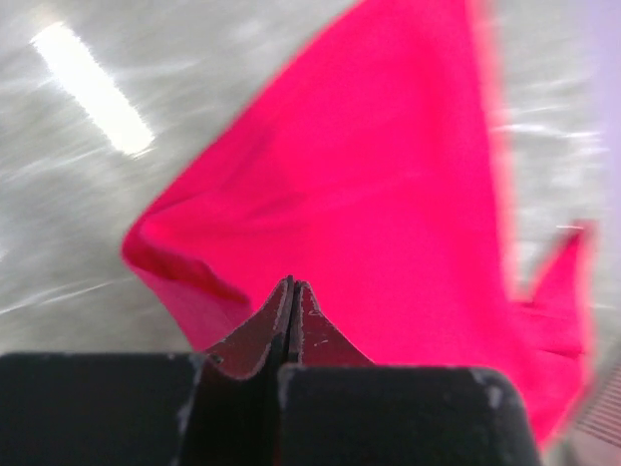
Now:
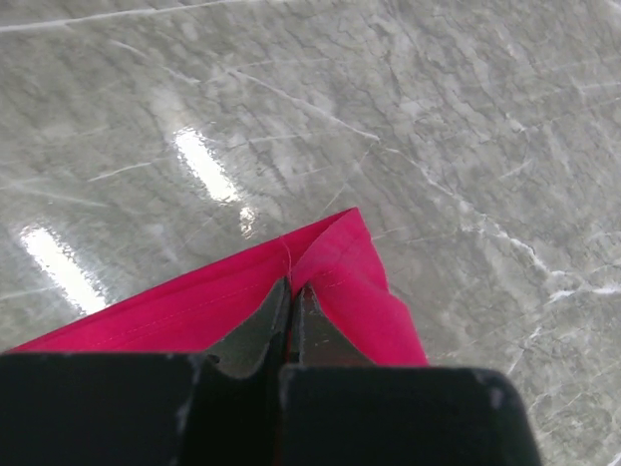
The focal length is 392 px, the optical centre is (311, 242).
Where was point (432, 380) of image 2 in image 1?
on the gripper
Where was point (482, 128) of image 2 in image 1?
out of view
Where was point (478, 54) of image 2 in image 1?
out of view
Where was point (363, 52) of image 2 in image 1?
out of view
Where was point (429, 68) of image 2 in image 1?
out of view
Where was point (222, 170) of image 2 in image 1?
out of view
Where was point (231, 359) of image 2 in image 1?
on the gripper
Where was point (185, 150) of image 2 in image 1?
out of view
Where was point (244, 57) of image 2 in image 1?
out of view
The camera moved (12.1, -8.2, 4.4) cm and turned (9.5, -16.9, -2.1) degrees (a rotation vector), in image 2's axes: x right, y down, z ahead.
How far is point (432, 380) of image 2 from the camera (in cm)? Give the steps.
Same point in image 1: it moves with the camera, so can't triangulate
Depth by eye ≈ 3.3 cm
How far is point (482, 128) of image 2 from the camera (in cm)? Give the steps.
Same point in image 1: out of view, so can't triangulate
Depth by eye ≈ 24.9 cm
